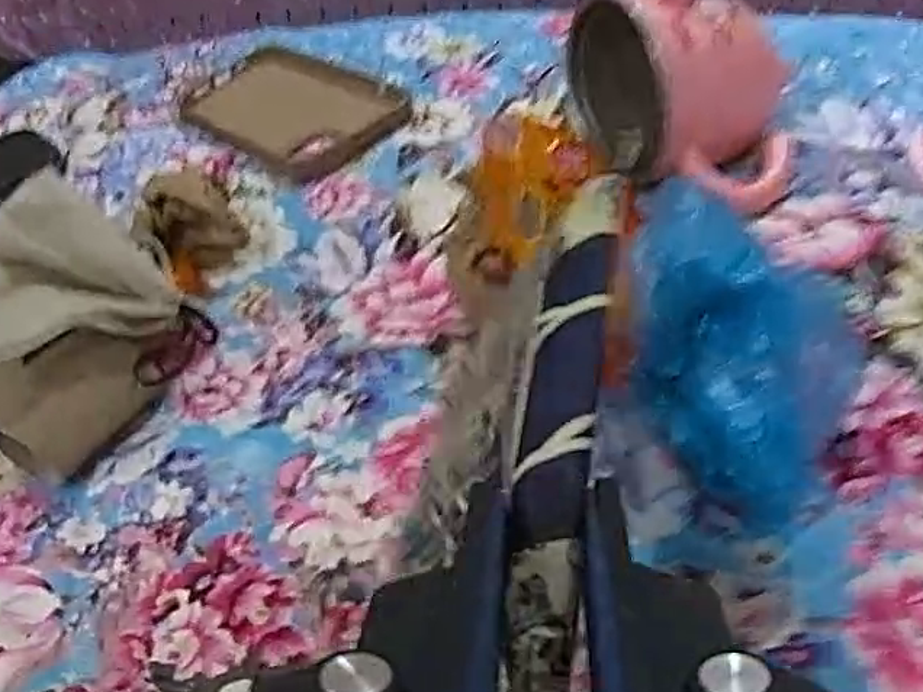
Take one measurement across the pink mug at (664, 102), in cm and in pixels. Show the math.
Physical size ≈ 8.6 cm
Edge pixels: (576, 102), (777, 102)
Size in the image = 777 - 576 = 201 px
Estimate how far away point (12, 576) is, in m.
0.225
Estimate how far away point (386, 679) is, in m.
0.073
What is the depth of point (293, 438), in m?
0.262
